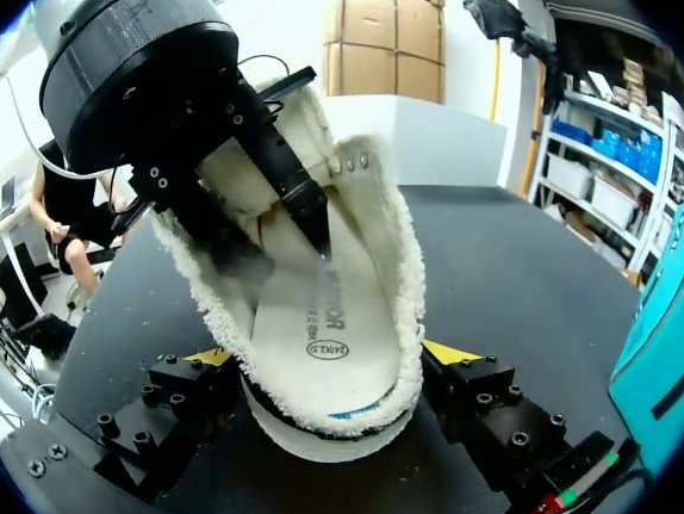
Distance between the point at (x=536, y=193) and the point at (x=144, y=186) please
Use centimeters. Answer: Somewhere around 263 centimeters.
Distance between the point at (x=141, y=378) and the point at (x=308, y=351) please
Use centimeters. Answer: Somewhere around 10 centimeters.
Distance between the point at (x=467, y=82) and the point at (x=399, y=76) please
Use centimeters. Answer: Somewhere around 63 centimeters.
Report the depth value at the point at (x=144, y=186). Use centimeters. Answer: It's roughly 9 centimeters from the lens.
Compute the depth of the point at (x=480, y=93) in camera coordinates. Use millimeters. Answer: Maybe 1444 millimeters.
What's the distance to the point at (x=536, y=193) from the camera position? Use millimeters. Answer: That's 1791 millimeters.
